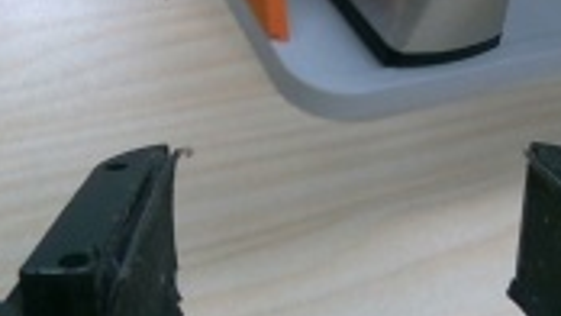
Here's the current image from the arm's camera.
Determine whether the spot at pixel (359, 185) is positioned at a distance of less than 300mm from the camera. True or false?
True.
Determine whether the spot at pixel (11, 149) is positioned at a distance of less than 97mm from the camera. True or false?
False.
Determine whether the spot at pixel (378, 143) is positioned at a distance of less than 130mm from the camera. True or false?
False.
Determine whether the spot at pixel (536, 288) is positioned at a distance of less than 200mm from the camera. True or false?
True.
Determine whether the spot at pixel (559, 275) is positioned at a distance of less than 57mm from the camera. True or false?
False.
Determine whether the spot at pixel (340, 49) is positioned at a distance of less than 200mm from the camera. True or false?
False.
